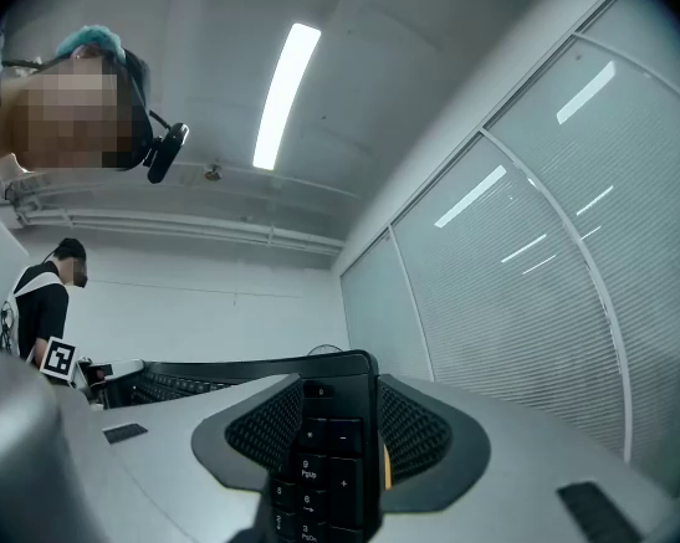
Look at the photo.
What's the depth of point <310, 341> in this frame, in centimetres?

154.0 cm

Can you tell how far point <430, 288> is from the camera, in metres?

0.790 m

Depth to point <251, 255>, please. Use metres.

1.723 m

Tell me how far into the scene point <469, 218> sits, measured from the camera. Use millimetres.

613 mm

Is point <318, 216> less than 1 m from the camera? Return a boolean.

false

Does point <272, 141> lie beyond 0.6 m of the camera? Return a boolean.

true

